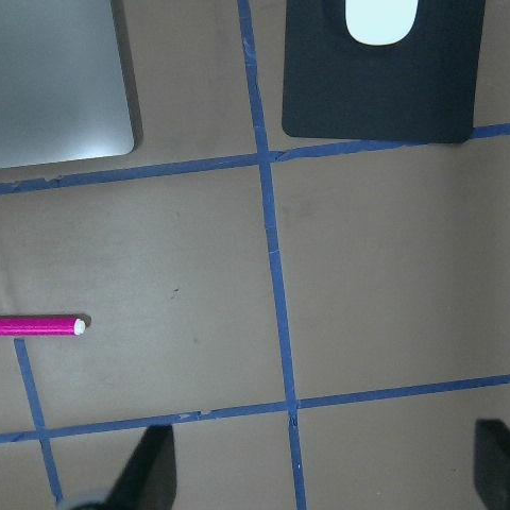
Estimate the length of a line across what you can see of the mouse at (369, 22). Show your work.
Actual span ≈ 5.6 cm
Opposite edges: (345, 22), (413, 22)
Apparent span = 413 − 345 = 68 px
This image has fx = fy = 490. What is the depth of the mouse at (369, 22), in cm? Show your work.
Depth = focal length × actual span / apparent span = 490 × 5.6 / 68 = 40.4 cm
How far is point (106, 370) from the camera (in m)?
0.468
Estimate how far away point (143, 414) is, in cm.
48.0
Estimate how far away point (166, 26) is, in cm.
40.4
